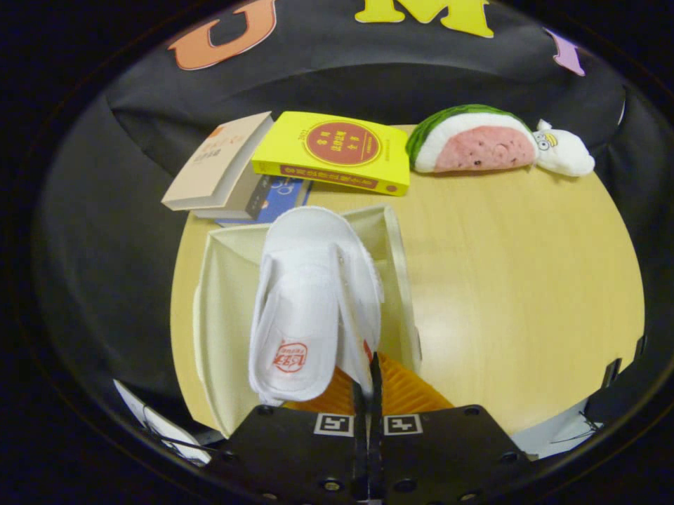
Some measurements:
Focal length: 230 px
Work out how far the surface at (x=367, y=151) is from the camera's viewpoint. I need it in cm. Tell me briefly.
Estimated at 35.3 centimetres.

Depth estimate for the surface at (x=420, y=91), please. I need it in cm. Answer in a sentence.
I'd say 41.1 centimetres.

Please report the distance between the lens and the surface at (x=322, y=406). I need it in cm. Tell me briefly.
Maybe 7.6 centimetres.

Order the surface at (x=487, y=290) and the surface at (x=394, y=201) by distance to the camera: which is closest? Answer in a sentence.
The surface at (x=487, y=290) is closest.

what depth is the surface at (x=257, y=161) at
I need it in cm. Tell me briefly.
Approximately 32.6 centimetres.

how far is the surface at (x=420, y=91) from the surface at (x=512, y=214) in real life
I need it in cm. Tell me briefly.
Best guess: 43.5 centimetres.

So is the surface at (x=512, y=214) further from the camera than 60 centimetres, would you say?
Nope.

